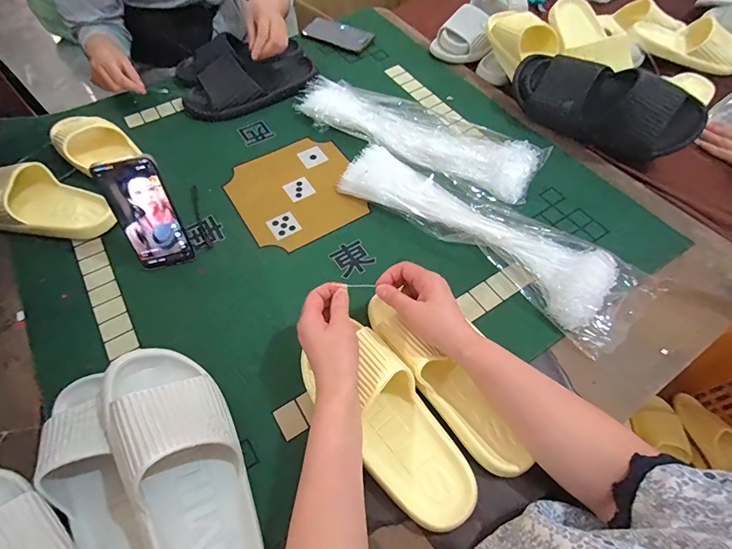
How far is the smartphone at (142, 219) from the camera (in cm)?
53.8
